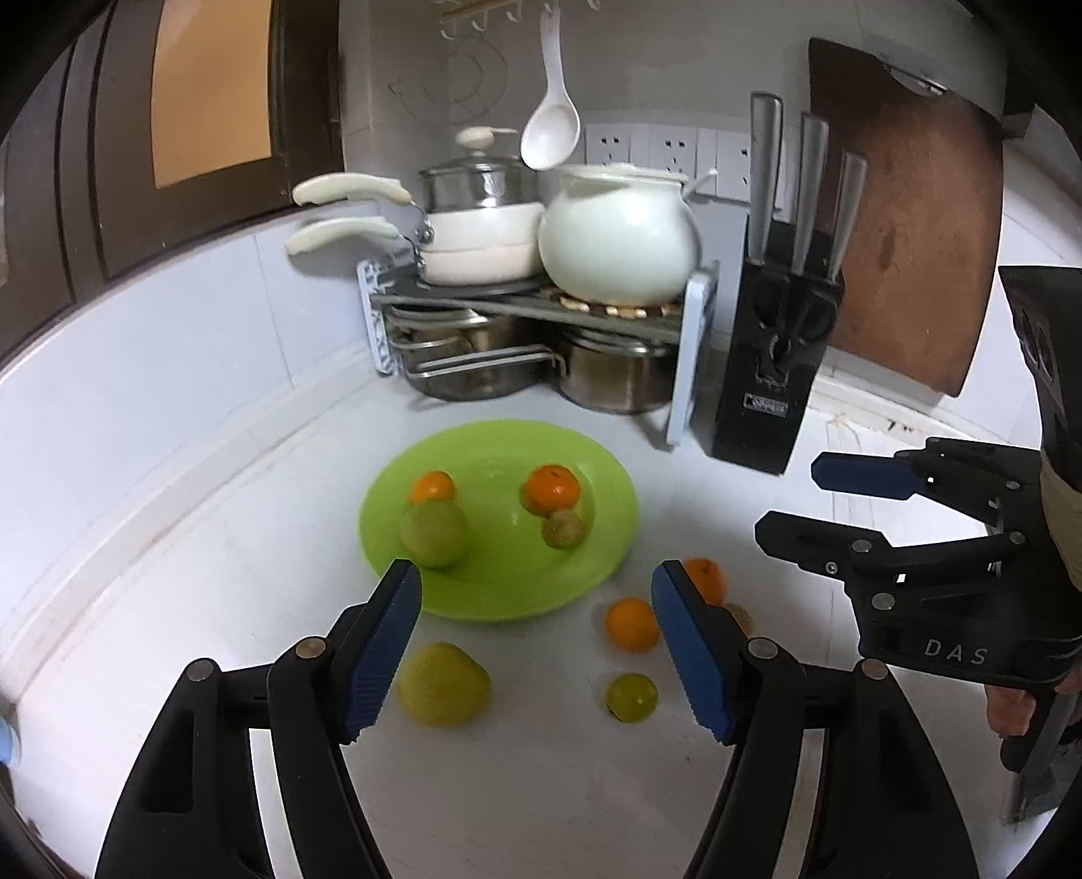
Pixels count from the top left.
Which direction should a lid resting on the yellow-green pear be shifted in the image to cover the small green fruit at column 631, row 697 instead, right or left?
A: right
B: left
A

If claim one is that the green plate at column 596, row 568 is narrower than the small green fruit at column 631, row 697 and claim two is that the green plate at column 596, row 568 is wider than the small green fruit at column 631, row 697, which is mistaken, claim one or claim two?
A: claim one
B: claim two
A

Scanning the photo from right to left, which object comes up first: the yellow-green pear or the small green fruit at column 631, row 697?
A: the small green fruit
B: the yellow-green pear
A

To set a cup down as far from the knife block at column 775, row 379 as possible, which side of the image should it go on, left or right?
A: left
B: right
A

